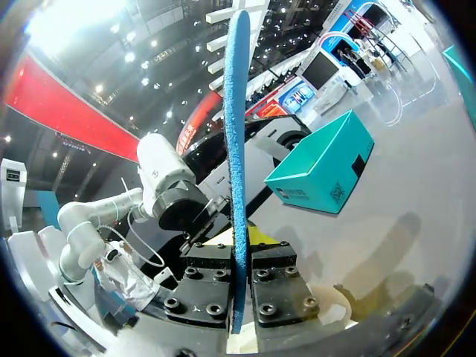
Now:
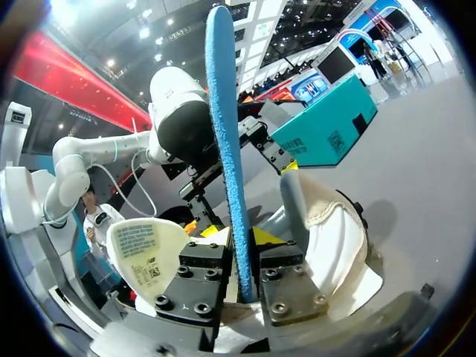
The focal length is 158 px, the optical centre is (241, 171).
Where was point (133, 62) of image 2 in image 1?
[121, 87]
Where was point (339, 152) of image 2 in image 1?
[340, 201]
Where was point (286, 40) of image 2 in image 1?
[269, 51]
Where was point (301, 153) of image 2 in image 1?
[304, 200]
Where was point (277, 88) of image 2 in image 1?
[265, 100]
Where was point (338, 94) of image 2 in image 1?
[338, 142]
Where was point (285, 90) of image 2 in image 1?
[272, 102]
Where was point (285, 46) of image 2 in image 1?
[268, 57]
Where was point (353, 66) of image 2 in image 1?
[337, 69]
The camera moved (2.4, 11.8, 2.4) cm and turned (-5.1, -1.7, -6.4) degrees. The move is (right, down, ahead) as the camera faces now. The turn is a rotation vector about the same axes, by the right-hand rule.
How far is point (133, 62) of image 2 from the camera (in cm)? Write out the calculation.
Same point in image 1: (121, 87)
Lens distortion: too large to triangulate
Depth ≈ 358.9 cm
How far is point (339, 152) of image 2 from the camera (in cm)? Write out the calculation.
Same point in image 1: (340, 201)
Lens distortion: too large to triangulate
Depth ≈ 31.2 cm
